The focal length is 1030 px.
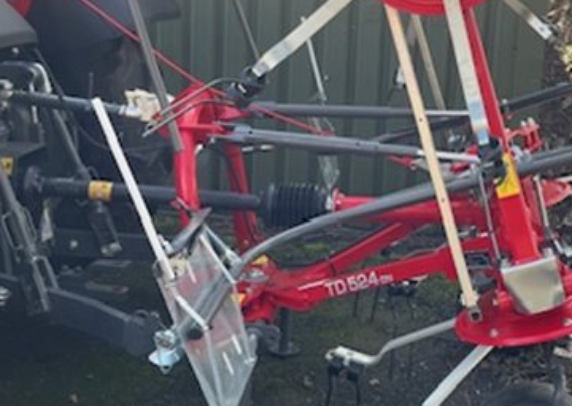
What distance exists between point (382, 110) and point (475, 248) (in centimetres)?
73

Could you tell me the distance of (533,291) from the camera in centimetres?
247

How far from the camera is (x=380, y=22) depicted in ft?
17.2

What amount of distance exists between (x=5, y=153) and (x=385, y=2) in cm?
112

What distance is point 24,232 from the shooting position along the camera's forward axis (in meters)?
2.74

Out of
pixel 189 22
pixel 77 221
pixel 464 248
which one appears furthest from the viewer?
pixel 189 22

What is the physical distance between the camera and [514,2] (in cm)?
316

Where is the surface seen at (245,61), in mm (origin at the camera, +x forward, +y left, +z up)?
(5300, 205, 731)

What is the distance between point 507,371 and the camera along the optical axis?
3483 mm

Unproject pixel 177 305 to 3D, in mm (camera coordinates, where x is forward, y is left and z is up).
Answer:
(2434, 247, -234)

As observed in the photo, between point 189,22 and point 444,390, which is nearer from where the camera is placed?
point 444,390

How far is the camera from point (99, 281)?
4.13 metres

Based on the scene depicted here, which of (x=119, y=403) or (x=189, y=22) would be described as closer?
(x=119, y=403)

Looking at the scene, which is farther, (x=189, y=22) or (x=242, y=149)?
(x=189, y=22)

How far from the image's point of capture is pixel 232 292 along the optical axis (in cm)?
261

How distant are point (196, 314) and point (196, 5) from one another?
3.15m

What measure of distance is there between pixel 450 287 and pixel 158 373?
4.59 feet

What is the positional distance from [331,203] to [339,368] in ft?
1.64

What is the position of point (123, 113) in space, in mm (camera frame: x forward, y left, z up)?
(2810, 432, 242)

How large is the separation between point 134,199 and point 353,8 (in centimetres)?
296

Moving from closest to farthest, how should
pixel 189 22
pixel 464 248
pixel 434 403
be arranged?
1. pixel 434 403
2. pixel 464 248
3. pixel 189 22

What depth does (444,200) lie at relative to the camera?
240cm

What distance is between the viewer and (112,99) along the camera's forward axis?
12.0ft
